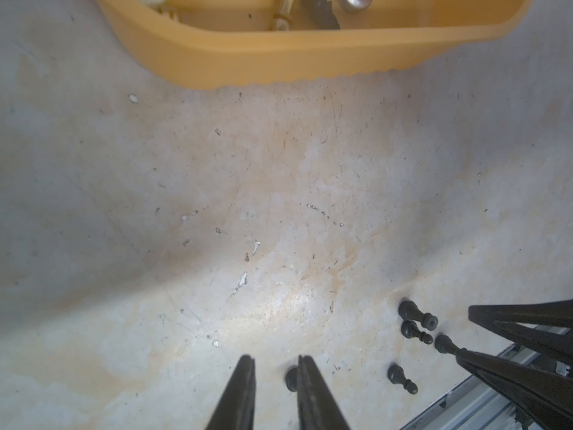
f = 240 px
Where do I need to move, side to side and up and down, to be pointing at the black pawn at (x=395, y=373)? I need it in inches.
4.5 in right and 4.7 in down, then it's aligned.
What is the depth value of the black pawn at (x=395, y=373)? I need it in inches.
Looks like 8.4 in.
